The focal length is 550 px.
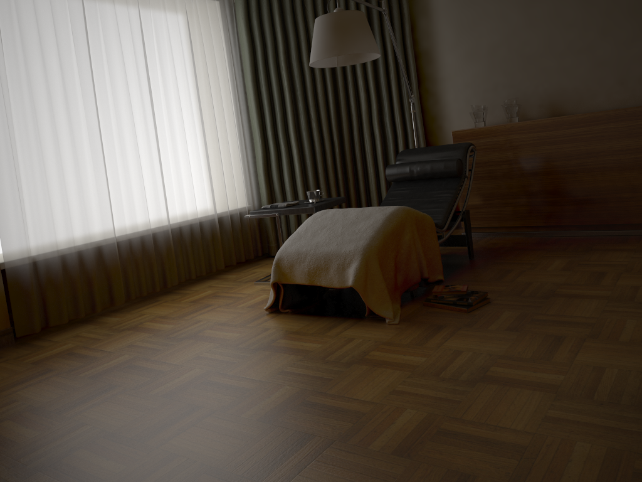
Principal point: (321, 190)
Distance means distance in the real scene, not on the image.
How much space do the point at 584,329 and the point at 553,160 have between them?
211 cm

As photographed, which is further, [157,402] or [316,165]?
[316,165]

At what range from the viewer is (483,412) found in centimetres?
175

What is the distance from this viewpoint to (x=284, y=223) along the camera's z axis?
481 centimetres

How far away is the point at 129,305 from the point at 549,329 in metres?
2.69

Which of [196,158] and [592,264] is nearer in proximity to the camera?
[592,264]

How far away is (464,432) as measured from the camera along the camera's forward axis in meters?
1.64

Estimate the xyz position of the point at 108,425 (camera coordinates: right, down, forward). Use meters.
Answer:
(-0.76, 0.84, 2.00)

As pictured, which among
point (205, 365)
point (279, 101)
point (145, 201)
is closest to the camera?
point (205, 365)

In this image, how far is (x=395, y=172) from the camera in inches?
160

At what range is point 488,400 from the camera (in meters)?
1.82

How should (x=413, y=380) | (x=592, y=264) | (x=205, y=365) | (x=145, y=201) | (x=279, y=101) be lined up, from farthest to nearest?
(x=279, y=101), (x=145, y=201), (x=592, y=264), (x=205, y=365), (x=413, y=380)

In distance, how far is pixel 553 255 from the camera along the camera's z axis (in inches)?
144

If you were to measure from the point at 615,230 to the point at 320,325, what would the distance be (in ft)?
8.09

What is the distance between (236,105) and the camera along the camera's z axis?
15.4ft

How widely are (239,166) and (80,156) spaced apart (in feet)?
4.60

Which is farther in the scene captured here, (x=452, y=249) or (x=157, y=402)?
(x=452, y=249)

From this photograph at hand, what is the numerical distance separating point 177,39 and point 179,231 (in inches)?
57.5

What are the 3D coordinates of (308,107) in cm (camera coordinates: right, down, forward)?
(-11, -73, 481)

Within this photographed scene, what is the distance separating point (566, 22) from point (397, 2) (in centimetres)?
141

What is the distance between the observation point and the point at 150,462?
5.59 ft

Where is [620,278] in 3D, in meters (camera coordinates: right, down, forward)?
(1.60, 0.47, 2.96)

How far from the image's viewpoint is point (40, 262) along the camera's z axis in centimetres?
328
